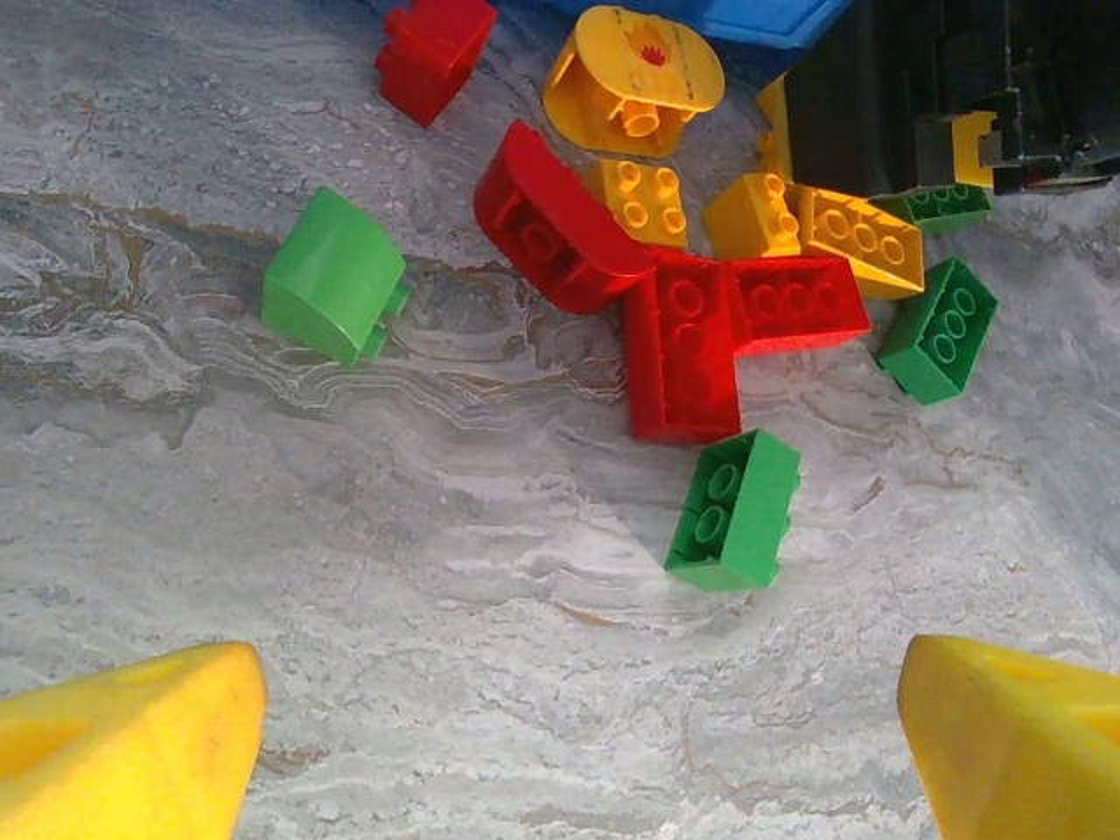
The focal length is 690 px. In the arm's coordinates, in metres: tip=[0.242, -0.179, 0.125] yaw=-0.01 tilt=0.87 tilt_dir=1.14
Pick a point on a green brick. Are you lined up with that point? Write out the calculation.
Green brick: at (732, 508)
Spot straight below the gripper: (402, 666)
Error right in the image ~ 0.097 m
Error up in the image ~ 0.048 m
Image right, in the arm's axes = (cos(yaw), sin(yaw)) = (cos(-0.01), sin(-0.01)) = (1.000, -0.010)
Image up, in the arm's axes = (-sin(yaw), cos(yaw)) = (0.010, 1.000)
Move = error right * image right + error up * image up = 0.097 * (1.000, -0.010) + 0.048 * (0.010, 1.000) = (0.097, 0.047) m
New position = tip + move = (0.242, -0.179) + (0.097, 0.047) = (0.339, -0.132) m
Distance to move = sqrt(0.097**2 + 0.047**2) = 0.108 m
Lined up (within 0.02 m)? 0.108 >= 0.02, so no
